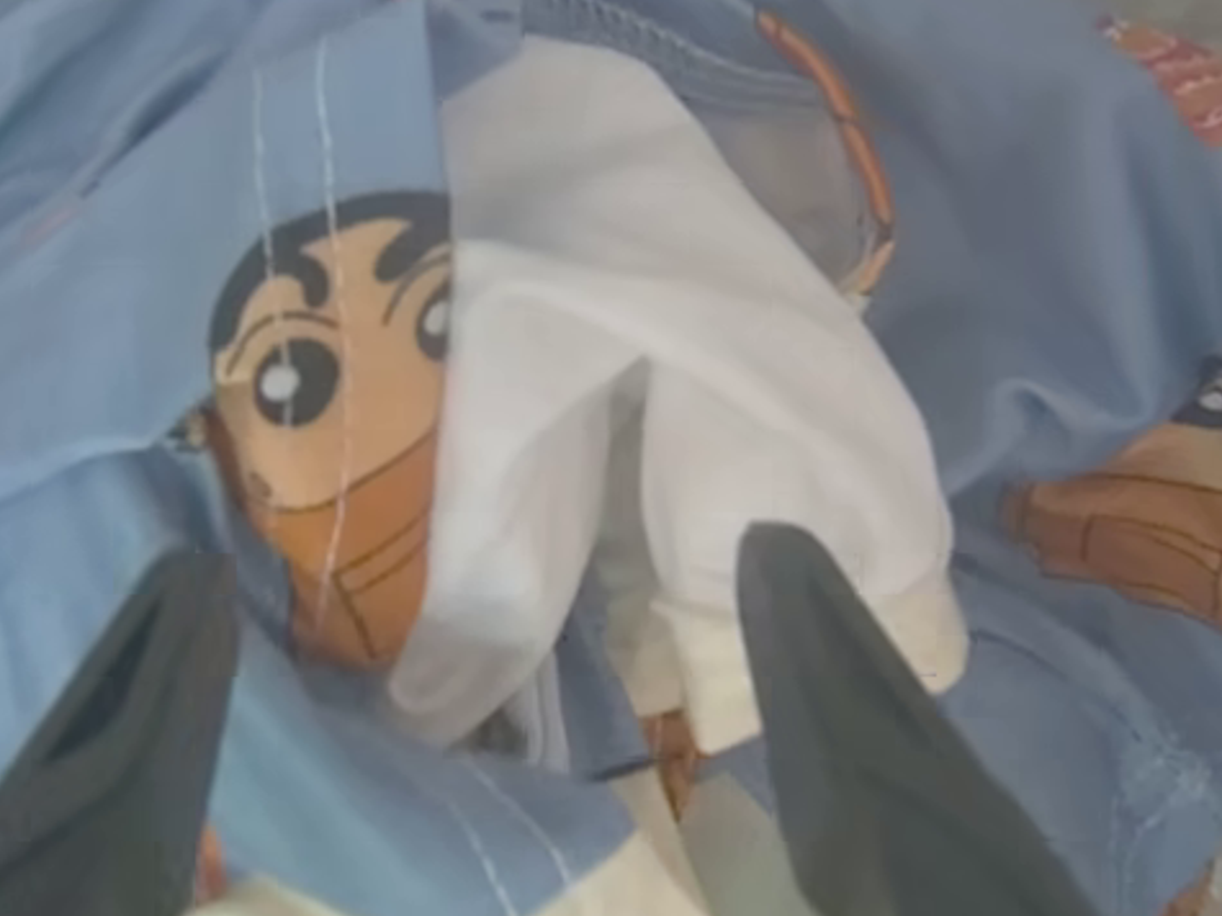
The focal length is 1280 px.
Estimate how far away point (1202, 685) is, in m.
0.157
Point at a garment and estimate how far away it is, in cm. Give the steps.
Location: (667, 358)
Edge pixels: (448, 386), (922, 430)
Size in pixels = √((922 − 448)² + (430 − 386)²) = 476 px
Physical size ≈ 4.3 cm
Distance = focal length × physical size ÷ size in pixels = 1280 × 4.3 ÷ 476 = 11.6 cm
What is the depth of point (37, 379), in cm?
12.0
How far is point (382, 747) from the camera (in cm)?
11.7
